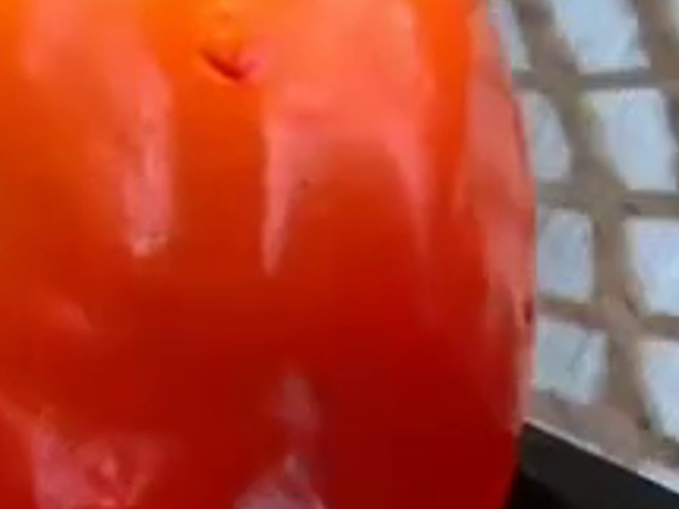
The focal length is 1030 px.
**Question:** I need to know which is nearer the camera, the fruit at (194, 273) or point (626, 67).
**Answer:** the fruit at (194, 273)

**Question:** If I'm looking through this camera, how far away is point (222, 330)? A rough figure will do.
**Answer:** Maybe 70 millimeters.

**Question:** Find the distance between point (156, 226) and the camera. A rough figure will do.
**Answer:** The camera is 67 millimeters from point (156, 226).

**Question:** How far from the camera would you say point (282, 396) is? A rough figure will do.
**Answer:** I'd estimate 72 millimeters.

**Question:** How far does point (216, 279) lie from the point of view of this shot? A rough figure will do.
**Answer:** Looks like 69 millimeters.

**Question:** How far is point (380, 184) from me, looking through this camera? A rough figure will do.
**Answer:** About 73 millimeters from the camera.

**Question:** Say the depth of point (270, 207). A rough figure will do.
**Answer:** Around 70 millimeters.

